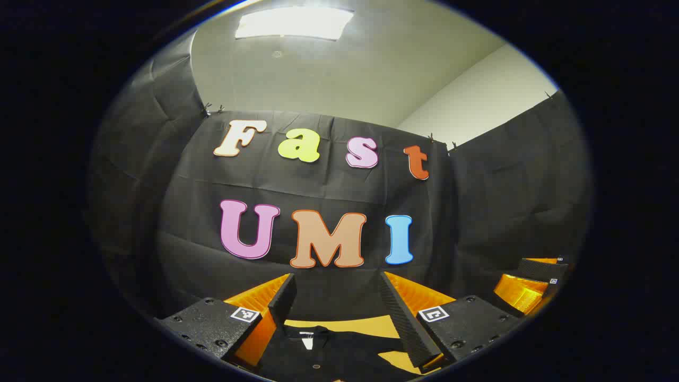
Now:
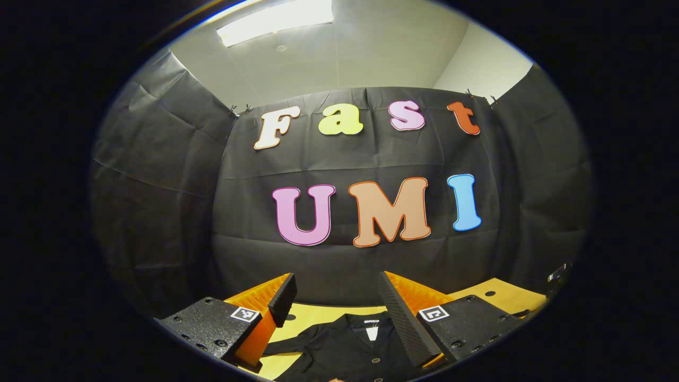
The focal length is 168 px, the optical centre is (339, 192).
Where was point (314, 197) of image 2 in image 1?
[259, 214]
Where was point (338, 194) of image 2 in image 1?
[281, 216]
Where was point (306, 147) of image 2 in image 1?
[262, 164]
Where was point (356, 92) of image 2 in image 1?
[324, 120]
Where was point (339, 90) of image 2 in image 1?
[309, 115]
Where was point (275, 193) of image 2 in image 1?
[223, 203]
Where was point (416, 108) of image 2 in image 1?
[373, 147]
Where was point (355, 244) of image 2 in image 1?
[291, 264]
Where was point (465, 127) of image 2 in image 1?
[415, 171]
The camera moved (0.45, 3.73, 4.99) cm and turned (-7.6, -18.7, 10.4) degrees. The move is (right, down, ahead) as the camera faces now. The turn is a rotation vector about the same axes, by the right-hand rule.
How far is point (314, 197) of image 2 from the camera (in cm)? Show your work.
In image 1: (259, 214)
Lens distortion: too large to triangulate
Estimated depth ~ 71.3 cm
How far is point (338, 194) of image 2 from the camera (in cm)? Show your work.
In image 1: (281, 216)
Lens distortion: small
With the camera's turn undone = (281, 216) rotated by (7.6, 18.7, -10.4) degrees = (341, 197)
Parallax in x = 341 - 338 = 3 px, too small to triangulate
Estimated depth ~ 69.3 cm
